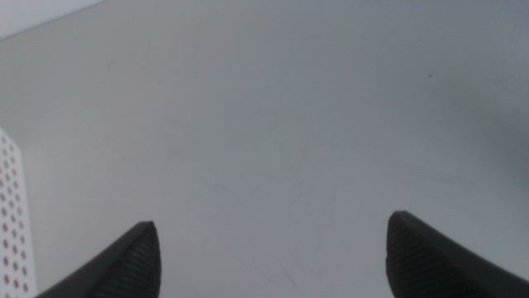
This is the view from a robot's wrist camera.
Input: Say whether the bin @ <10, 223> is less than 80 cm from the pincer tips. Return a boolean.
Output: true
